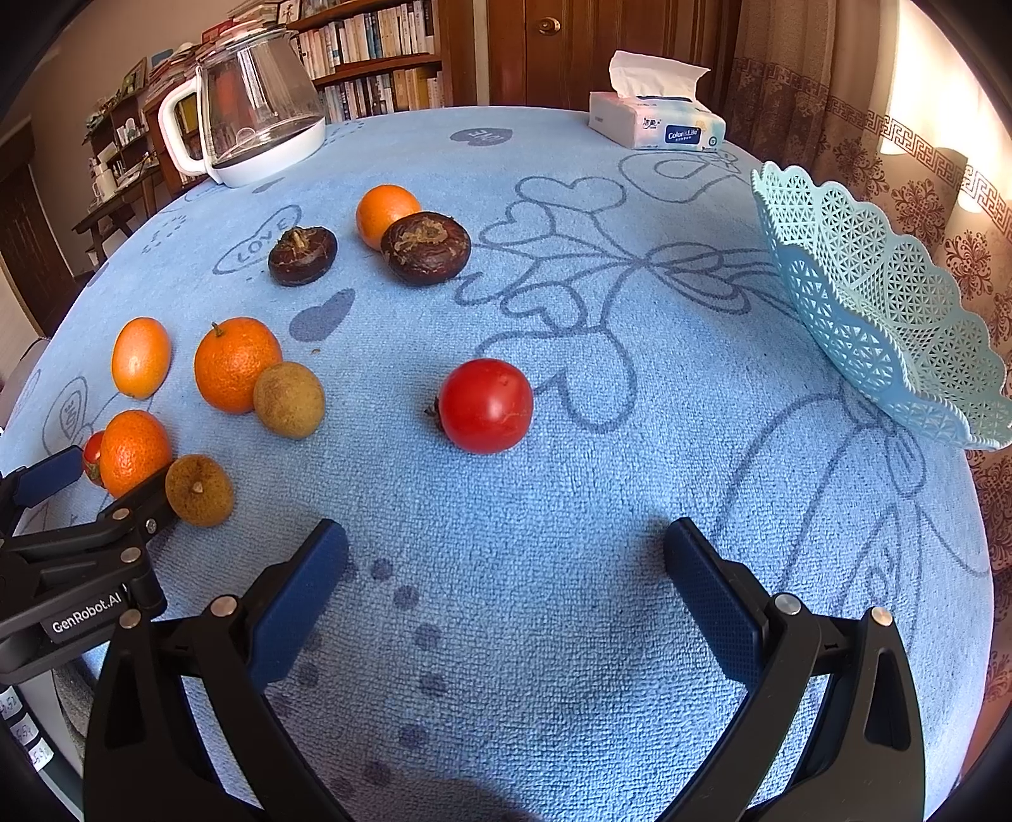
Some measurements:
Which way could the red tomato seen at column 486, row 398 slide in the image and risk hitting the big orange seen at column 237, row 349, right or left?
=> left
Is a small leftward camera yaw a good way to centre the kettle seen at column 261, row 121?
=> yes
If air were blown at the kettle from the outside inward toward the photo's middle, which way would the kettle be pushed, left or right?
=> right
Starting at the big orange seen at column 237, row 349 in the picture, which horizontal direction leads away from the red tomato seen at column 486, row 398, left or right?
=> left
